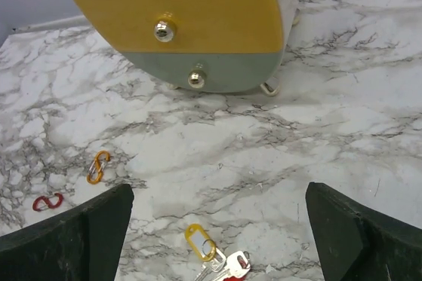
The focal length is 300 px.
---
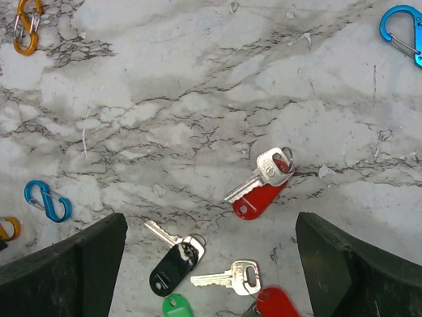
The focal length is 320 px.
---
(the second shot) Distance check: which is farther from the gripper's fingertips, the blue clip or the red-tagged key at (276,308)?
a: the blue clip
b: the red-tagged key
a: the blue clip
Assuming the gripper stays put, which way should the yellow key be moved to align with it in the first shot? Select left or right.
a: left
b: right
b: right
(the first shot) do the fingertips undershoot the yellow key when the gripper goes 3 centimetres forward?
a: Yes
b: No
a: Yes
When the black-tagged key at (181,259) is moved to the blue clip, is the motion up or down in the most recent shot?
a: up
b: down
a: up
